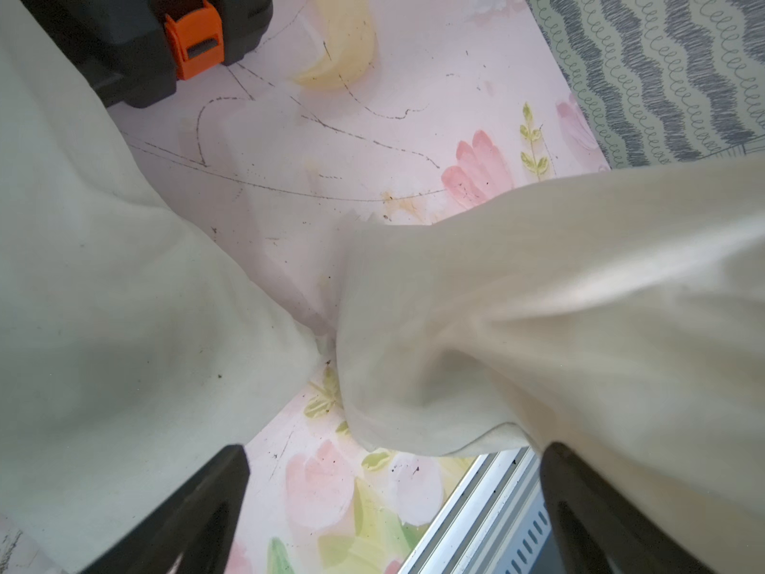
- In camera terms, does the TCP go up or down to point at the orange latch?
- up
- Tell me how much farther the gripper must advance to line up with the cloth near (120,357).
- 2.0 in
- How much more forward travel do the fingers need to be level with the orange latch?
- 7.9 in
